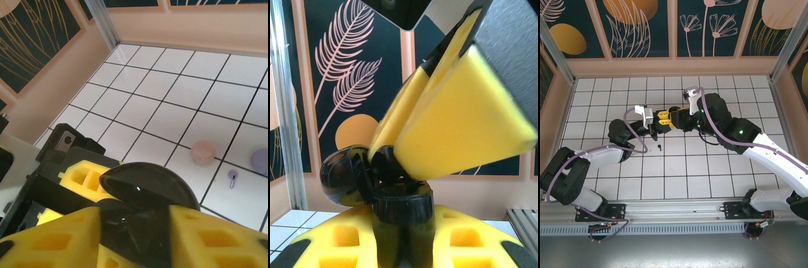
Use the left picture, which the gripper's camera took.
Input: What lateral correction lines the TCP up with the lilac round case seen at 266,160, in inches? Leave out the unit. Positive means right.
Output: +9.5
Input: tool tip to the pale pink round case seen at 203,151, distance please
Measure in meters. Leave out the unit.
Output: 0.378
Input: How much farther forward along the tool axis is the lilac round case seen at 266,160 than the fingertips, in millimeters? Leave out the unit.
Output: 264
